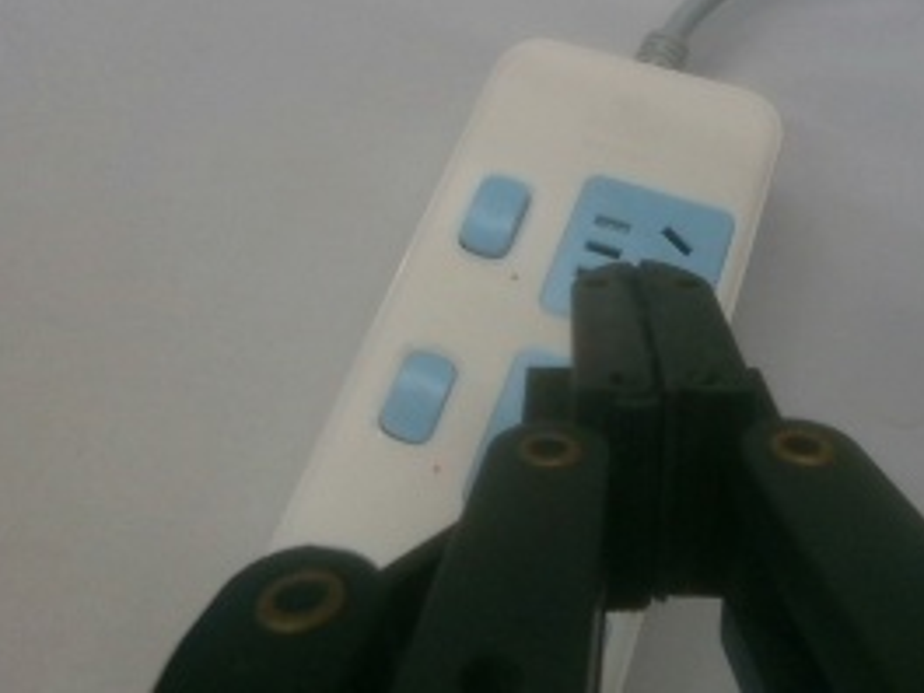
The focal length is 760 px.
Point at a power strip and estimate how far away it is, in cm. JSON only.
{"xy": [610, 166], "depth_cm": 17.1}
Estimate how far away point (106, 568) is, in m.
0.170
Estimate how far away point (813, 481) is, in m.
0.067
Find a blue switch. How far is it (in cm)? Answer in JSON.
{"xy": [502, 194], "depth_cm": 16.8}
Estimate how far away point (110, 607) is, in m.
0.167
